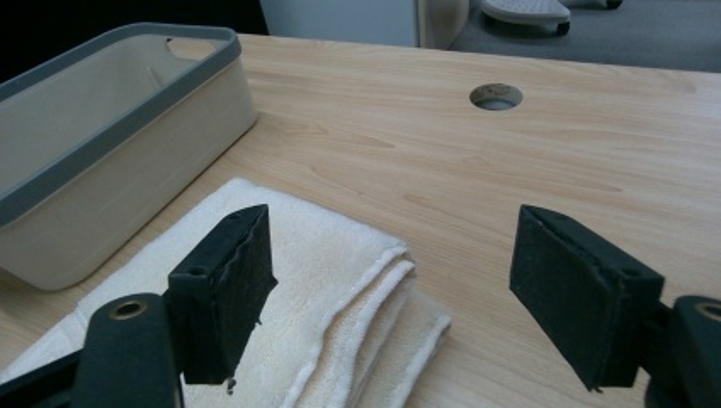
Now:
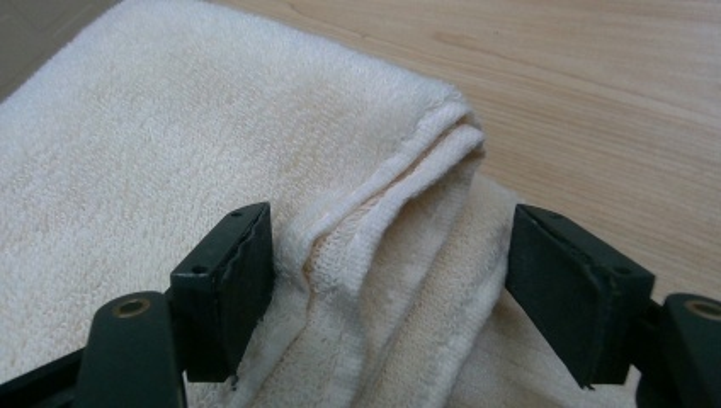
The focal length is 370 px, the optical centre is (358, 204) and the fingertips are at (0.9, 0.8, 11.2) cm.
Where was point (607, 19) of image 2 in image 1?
[510, 191]
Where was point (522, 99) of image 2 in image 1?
[456, 242]
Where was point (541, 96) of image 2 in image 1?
[467, 240]
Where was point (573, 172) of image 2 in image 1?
[482, 290]
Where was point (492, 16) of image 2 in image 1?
[441, 184]
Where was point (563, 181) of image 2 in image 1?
[476, 296]
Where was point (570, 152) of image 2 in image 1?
[481, 277]
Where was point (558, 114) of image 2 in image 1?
[476, 253]
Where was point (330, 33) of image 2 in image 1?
[338, 192]
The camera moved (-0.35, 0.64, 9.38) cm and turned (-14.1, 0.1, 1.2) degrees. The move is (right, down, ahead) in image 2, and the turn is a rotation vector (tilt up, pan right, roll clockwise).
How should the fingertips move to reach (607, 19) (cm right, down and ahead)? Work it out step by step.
Match in image 1: (510, 191)
Lens distortion: small
Corrected for the turn = (510, 191) rotated by (14.1, -0.1, -1.2) degrees = (514, 94)
Shift in x = 514 - 607 = -93 px
Pixels from centre = 514 - 358 = 156 px
Depth = (focal length · move right - pixels from centre · move ahead) / shift = (370 · (-0.35) - 156 · 9.38) / (-93) = (-129.5 - 1463.28) / (-93) = -1592.78 / (-93) = 17.1 cm
Right of the camera ≈ 11.6 cm
Down from the camera ≈ -8.7 cm
From the fingertips = (right, down, depth) - fingertips = (11.6, -8.7, 17.1) - (0.9, 0.8, 11.2) = (10.7, -9.5, 5.9) cm
Would the fingertips close on that exact spot? no
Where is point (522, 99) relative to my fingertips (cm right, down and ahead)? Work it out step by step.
Match in image 1: (456, 242)
Lens distortion: small
Corrected for the turn = (456, 242) rotated by (14.1, -0.1, -1.2) degrees = (456, 148)
Shift in x = 456 - 522 = -66 px
Pixels from centre = 456 - 358 = 98 px
Depth = (focal length · move right - pixels from centre · move ahead) / shift = (370 · (-0.35) - 98 · 9.38) / (-66) = (-129.5 - 919.24) / (-66) = -1048.74 / (-66) = 15.9 cm
Right of the camera = (x - centre x) · depth / focal length = (522 - 358) · 15.9 / 370 = 7.0 cm
Down from the camera = (y - centre y) · depth / focal length = (99 - 204) · 15.9 / 370 = -4.5 cm
From the fingertips = (right, down, depth) - fingertips = (7.0, -4.5, 15.9) - (0.9, 0.8, 11.2) = (6.1, -5.3, 4.7) cm
Would the fingertips close on that exact spot? no
